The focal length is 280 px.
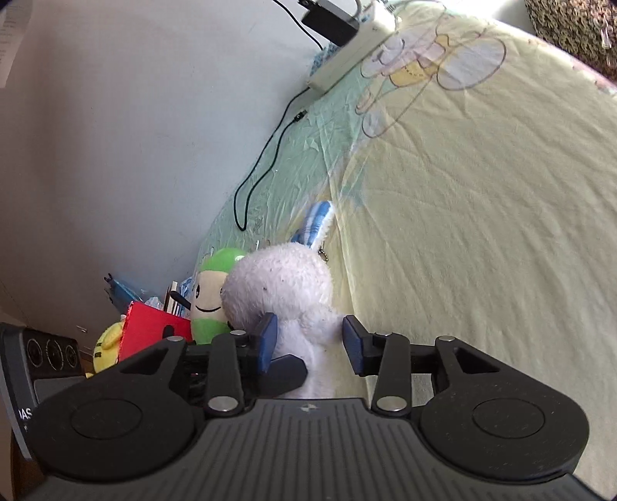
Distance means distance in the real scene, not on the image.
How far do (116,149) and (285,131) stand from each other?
0.421 m

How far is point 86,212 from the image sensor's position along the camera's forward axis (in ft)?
2.220

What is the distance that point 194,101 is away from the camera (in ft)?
1.582

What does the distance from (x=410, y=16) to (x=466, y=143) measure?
0.251 meters

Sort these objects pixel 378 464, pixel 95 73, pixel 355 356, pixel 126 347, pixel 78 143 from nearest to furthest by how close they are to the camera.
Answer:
pixel 378 464
pixel 355 356
pixel 126 347
pixel 95 73
pixel 78 143

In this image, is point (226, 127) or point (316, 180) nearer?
point (316, 180)

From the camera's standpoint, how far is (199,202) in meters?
0.686

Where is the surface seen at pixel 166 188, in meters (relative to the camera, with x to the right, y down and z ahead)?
(-0.361, -0.151, 0.645)

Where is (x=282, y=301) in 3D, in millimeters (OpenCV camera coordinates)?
(-13, 25, 135)

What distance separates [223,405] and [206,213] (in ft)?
2.360

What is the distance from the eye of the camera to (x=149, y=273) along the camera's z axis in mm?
919

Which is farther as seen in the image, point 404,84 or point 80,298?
point 80,298

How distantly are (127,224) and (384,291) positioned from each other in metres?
0.827

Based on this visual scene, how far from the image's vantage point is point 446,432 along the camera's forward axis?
0.145 feet

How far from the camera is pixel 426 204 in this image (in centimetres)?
15.6

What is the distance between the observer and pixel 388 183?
0.629 ft

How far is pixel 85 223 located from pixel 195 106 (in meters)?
0.576

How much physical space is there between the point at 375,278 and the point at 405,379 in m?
0.107

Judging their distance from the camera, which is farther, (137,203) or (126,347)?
(137,203)

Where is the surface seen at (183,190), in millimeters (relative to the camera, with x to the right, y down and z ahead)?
(-312, -145, 652)

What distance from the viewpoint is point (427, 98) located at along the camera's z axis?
0.185 metres

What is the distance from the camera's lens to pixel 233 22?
0.367 m

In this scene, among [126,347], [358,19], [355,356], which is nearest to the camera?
[355,356]
